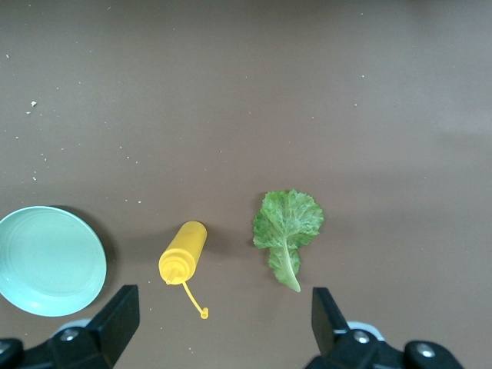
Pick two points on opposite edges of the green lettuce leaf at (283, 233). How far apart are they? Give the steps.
True size ~ 13.9 cm
Opposite edges: (272, 268), (298, 192)
Size in pixels = sqrt((298 - 272)**2 + (268 - 192)**2) = 80 px
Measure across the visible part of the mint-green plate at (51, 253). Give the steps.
True size ~ 19.5 cm
Opposite edges: (53, 207), (53, 316)
Size in pixels = 316 - 207 = 109 px
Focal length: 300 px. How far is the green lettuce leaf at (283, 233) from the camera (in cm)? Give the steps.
Distance from the camera = focal length * true size / size in pixels = 300 * 13.9 / 80 = 52.1 cm
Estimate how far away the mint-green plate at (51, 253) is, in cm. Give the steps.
Distance from the camera = focal length * true size / size in pixels = 300 * 19.5 / 109 = 53.7 cm
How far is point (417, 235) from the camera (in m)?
0.53
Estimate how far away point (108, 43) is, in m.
0.46
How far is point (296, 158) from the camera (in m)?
0.50
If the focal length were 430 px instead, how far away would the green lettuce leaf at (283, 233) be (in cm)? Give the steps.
Distance from the camera = focal length * true size / size in pixels = 430 * 13.9 / 80 = 74.7 cm
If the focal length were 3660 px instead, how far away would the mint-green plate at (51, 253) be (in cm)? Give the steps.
Distance from the camera = focal length * true size / size in pixels = 3660 * 19.5 / 109 = 654.8 cm
